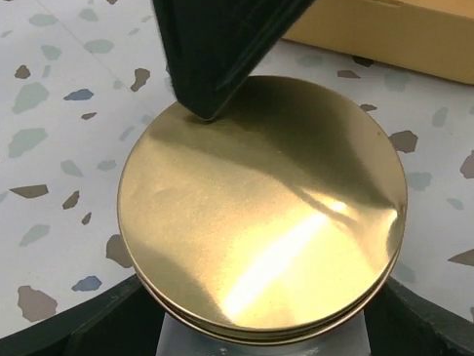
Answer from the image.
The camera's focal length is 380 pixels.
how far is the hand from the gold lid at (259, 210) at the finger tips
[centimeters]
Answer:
5.2 cm from the fingertips.
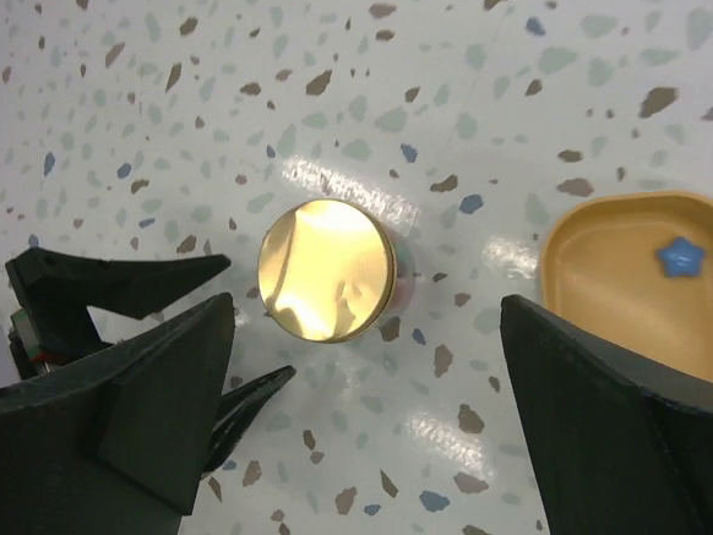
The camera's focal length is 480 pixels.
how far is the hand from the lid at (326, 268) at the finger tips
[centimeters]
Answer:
12.4 cm from the fingertips.
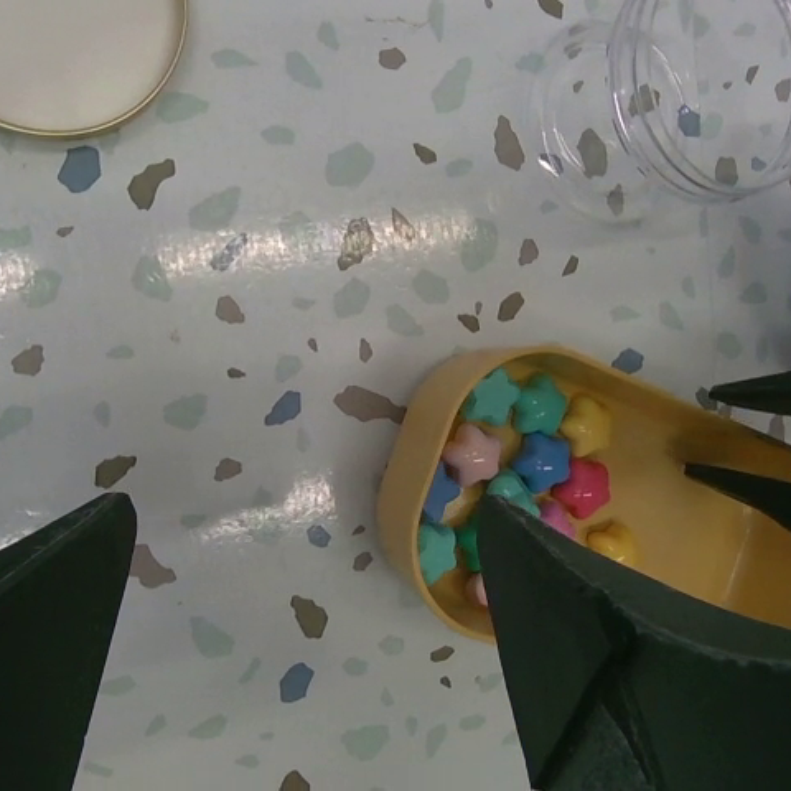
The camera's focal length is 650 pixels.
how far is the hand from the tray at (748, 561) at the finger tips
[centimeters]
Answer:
24.5 cm from the fingertips.
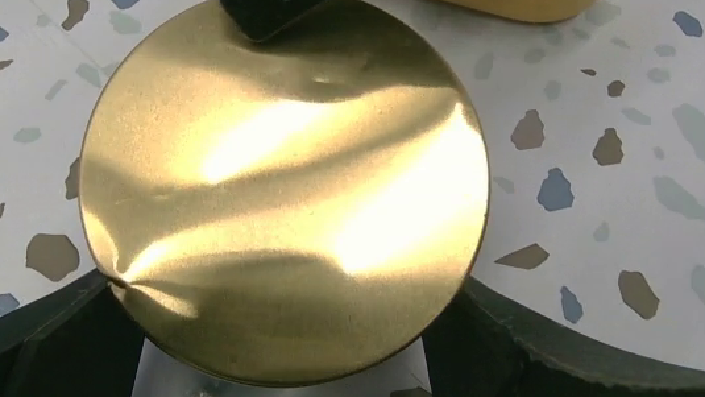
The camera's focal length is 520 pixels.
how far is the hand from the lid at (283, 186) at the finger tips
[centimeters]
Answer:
5.3 cm from the fingertips.
